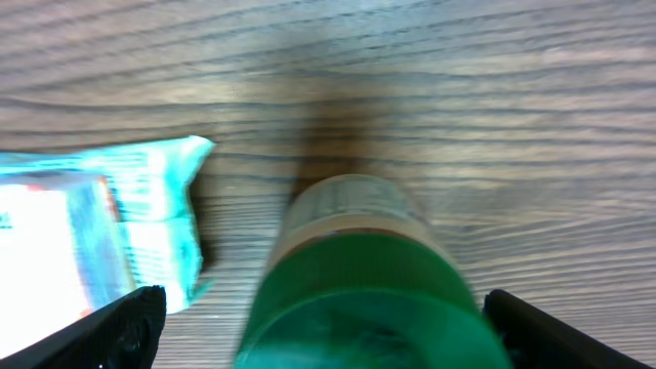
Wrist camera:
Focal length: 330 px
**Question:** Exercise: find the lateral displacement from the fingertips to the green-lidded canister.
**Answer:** Right 0.3in

